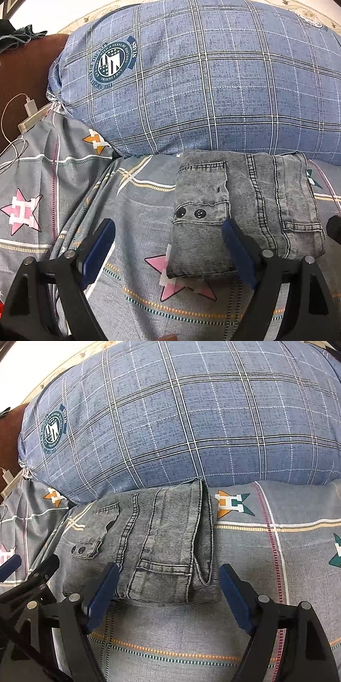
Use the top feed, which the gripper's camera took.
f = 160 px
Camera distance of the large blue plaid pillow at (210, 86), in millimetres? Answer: 326
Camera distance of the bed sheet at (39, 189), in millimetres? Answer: 255
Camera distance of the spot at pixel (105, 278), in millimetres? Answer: 184
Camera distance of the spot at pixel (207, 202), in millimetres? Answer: 206
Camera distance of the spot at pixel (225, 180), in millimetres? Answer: 235
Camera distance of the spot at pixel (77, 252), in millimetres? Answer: 69
